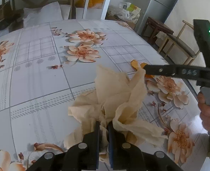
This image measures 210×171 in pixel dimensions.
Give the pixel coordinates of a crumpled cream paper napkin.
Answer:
[116,95]

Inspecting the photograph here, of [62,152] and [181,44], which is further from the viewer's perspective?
[181,44]

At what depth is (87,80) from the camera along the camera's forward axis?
0.572ft

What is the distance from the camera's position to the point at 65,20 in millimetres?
342

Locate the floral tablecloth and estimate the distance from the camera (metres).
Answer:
[31, 86], 0.142 metres

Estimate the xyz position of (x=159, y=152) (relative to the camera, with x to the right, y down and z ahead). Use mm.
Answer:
(41, 47, 60)

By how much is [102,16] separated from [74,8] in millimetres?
868

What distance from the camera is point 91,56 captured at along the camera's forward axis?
21.8 cm

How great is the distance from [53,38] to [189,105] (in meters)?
0.374

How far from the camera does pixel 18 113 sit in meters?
0.110

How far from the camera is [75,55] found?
0.691 feet

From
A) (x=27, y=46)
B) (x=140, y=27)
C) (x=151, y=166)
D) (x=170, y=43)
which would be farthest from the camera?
(x=140, y=27)

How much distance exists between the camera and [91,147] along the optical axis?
69 mm

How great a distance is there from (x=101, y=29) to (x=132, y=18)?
1437 millimetres

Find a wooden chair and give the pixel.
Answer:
(181, 45)

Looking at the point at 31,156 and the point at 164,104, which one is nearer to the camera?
the point at 31,156

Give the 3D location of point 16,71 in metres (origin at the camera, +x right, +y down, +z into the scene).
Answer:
(-0.165, -0.033, 0.153)

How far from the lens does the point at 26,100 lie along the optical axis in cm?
12.5

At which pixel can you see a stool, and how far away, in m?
[158, 27], 1.130 m

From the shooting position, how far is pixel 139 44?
314 mm

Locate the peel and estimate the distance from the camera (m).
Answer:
(134, 63), 0.228 m

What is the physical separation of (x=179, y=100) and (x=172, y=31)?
1.454m
